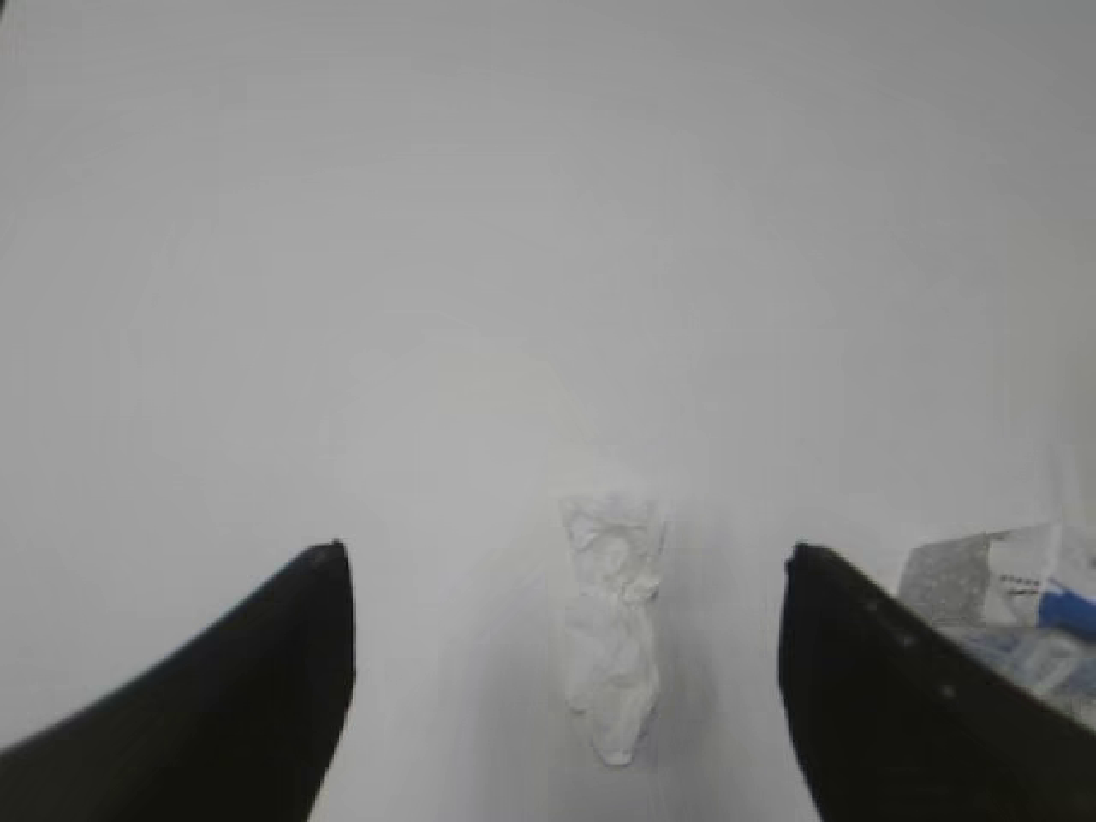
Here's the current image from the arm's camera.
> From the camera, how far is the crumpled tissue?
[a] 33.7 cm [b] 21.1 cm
[a] 33.7 cm
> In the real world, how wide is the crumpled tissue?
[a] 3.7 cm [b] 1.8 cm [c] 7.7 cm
[a] 3.7 cm
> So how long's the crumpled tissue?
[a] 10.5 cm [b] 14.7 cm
[a] 10.5 cm
